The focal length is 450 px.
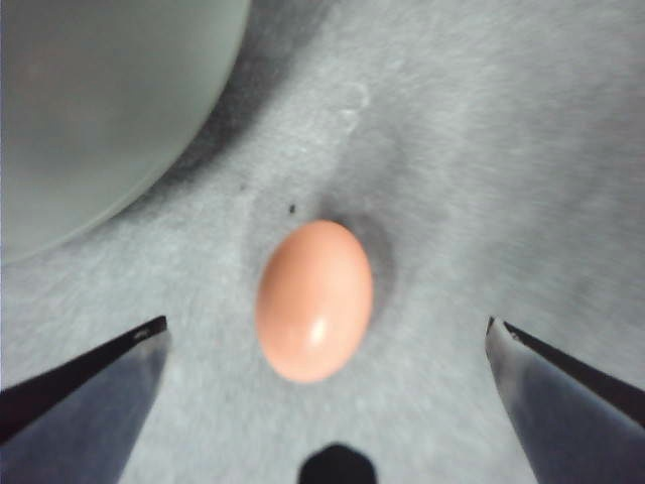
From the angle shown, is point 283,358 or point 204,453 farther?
point 204,453

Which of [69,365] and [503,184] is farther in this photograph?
[503,184]

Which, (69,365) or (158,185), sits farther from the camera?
(158,185)

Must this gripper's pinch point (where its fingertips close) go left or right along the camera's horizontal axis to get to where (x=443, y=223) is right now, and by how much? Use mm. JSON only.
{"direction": "right", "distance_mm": 48}

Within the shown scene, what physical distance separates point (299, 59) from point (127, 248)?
0.377 feet

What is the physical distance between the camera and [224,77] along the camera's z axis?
17.4 cm

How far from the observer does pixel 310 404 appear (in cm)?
19.3

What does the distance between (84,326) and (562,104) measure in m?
0.229

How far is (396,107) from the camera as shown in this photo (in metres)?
0.198

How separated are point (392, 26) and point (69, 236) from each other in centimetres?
15.8

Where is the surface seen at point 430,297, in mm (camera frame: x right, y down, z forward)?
(42, 24, 191)

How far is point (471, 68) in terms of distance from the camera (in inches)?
7.72

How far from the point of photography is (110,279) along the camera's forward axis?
0.205 m

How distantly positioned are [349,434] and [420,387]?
0.117 ft

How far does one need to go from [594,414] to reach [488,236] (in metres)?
0.108

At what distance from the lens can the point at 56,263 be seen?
208mm

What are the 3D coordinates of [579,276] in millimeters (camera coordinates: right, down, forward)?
(101, 15, 185)

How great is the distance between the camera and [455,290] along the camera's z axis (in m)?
0.190

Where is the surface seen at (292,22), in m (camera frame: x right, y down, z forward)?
(-0.017, -0.098, 0.206)

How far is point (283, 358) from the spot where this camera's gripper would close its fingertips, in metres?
0.037

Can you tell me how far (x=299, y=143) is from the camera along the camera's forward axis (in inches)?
7.91

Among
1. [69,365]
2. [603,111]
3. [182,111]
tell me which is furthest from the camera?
[603,111]

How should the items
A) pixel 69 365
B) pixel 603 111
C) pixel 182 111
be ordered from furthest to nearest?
pixel 603 111 → pixel 182 111 → pixel 69 365

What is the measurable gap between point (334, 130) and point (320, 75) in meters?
0.026

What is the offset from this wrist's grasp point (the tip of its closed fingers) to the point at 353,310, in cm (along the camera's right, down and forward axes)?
(0.8, -0.1, 2.7)

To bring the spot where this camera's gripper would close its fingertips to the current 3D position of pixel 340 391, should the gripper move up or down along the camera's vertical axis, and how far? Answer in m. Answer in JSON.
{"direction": "down", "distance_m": 0.038}

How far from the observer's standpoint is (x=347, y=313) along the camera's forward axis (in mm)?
159
